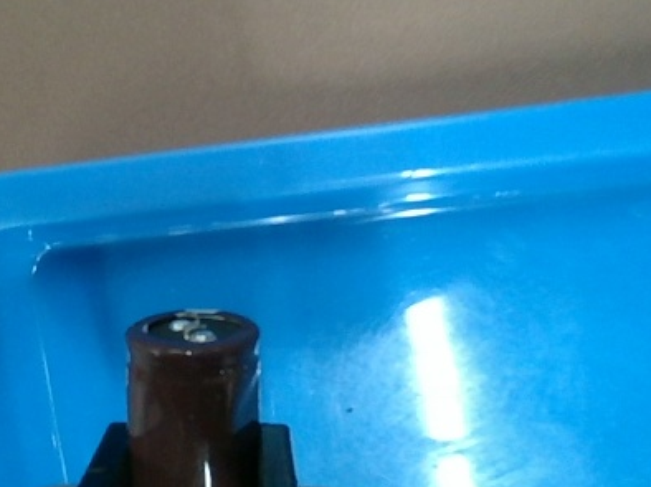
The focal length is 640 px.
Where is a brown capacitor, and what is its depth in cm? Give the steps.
Location: (194, 449)
Endpoints: (131, 460), (256, 460)
Size in the image = 256 − 131 = 125 px
Actual size ≈ 2.7 cm
Distance from the camera = focal length × actual size ÷ size in the image = 640 × 2.7 ÷ 125 = 13.8 cm
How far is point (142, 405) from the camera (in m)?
0.13
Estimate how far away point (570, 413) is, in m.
0.18
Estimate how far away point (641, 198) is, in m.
0.17
